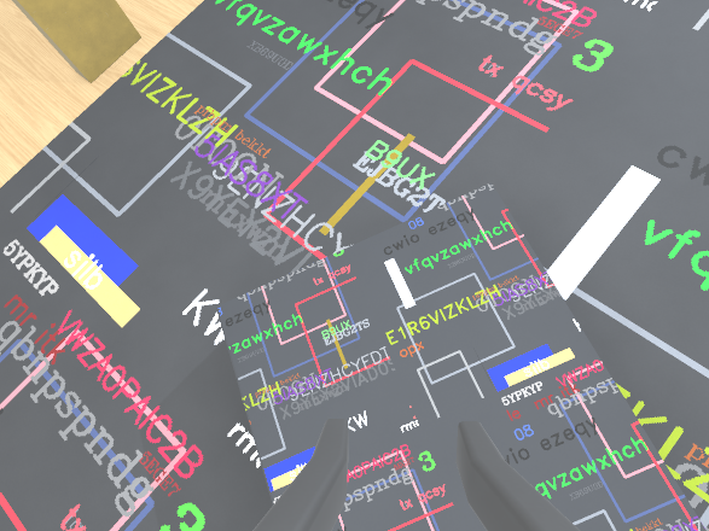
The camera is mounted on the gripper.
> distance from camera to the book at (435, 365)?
23.2 centimetres
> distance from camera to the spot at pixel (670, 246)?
25.9 centimetres
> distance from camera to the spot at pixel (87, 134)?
36.9 centimetres
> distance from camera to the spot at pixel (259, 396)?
24.3 centimetres
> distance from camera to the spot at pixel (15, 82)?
163.5 centimetres
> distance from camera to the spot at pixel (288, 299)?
25.9 centimetres
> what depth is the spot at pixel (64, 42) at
145.0 centimetres
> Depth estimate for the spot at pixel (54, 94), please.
157.7 centimetres
